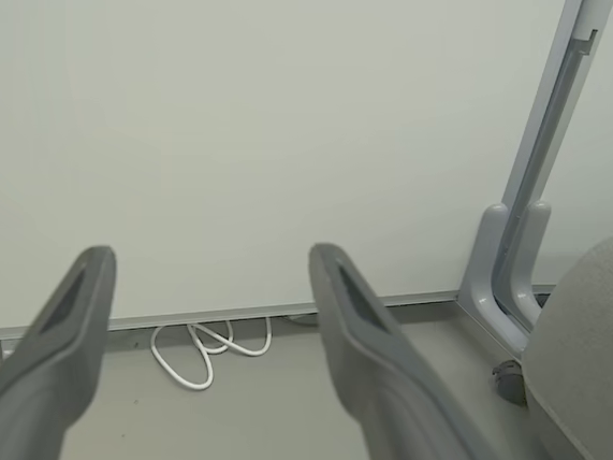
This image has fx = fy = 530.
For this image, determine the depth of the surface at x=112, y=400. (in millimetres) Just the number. 701
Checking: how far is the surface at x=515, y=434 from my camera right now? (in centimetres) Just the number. 76.4
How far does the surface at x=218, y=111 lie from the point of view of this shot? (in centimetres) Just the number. 63.5
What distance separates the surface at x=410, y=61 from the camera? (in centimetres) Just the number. 68.6
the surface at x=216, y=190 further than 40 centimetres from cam Yes.
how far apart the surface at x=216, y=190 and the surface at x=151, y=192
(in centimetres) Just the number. 8.5
